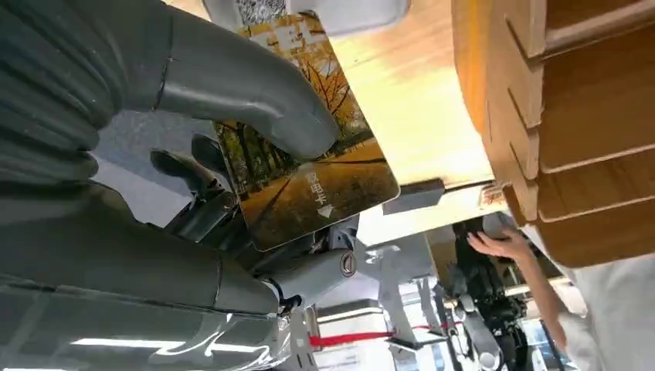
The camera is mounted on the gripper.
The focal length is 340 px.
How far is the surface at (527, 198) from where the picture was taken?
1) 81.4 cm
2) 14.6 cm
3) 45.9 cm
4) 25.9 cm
2

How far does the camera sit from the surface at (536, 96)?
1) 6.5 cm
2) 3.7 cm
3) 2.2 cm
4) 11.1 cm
4

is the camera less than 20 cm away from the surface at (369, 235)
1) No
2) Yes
1

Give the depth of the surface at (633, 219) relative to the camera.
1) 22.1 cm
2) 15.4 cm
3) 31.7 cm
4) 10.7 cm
2

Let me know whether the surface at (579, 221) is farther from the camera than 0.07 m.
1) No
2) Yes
2

